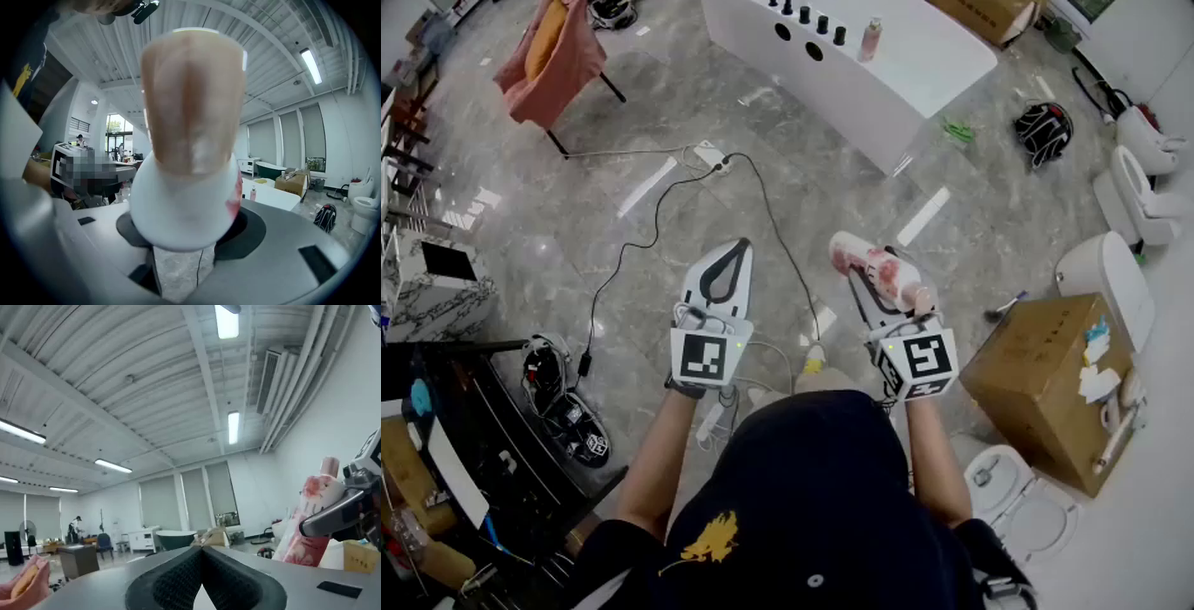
sensor-to-spot at pixel x=189, y=425 distance:
9 feet
3D dist the spot at pixel x=138, y=509 to the spot at pixel x=252, y=466:
14 feet
the spot at pixel x=77, y=495 distance to camera:
18 feet
